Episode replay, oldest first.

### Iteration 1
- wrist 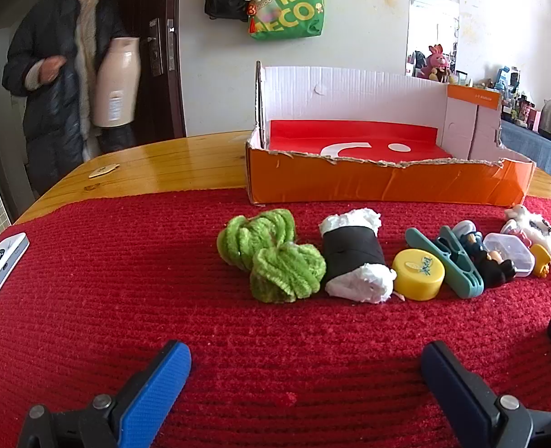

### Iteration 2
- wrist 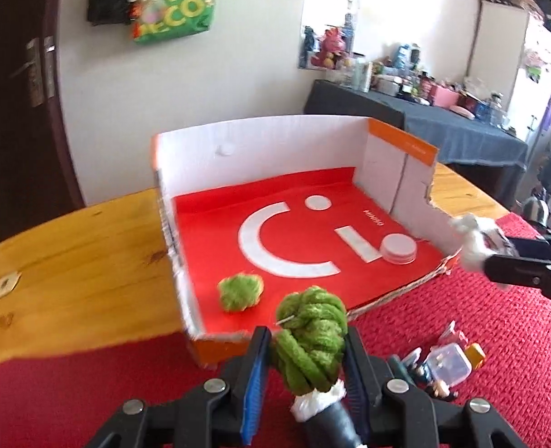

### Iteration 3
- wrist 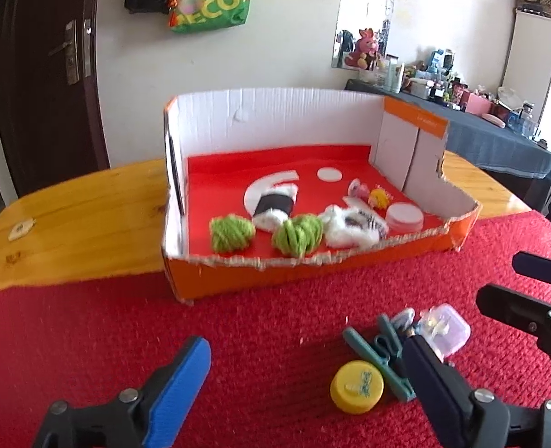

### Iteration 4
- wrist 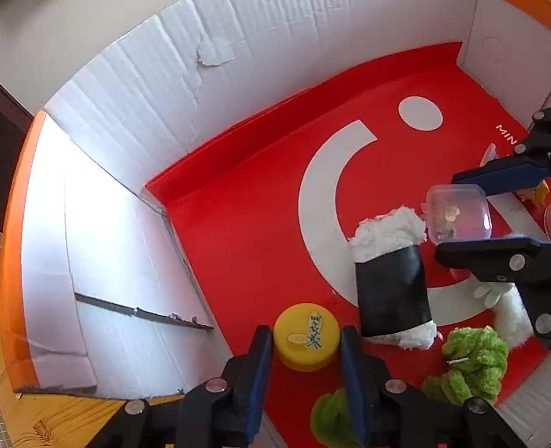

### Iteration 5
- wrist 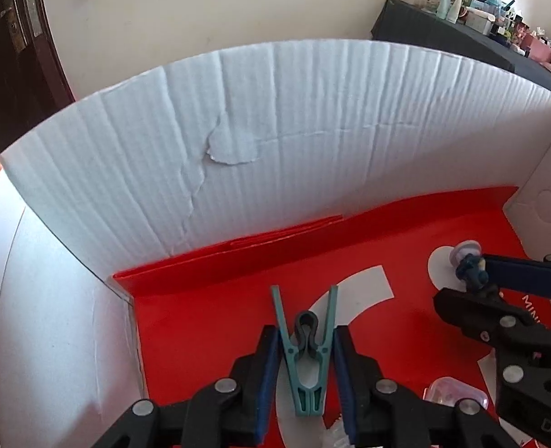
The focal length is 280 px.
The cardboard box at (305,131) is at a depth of 110 mm.
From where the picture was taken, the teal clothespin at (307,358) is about 110 mm away.
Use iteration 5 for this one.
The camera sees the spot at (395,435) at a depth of 45 mm.
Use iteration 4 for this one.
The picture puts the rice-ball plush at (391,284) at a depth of 116 mm.
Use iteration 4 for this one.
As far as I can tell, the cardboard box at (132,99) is 124 mm from the camera.
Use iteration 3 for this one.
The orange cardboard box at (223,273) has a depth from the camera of 179 mm.
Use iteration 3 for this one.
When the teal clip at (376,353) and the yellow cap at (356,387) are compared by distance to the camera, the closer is the yellow cap.
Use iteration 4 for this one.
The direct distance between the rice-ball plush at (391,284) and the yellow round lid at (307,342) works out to 46 mm.
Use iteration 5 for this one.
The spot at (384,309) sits 131 mm from the camera.
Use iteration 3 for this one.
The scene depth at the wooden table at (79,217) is 287 mm.
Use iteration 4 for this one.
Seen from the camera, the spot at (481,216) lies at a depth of 115 mm.
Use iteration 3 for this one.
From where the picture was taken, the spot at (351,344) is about 154 mm away.
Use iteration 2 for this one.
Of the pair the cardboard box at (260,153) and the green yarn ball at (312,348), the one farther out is the cardboard box.
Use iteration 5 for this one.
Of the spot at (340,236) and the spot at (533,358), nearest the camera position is the spot at (533,358).
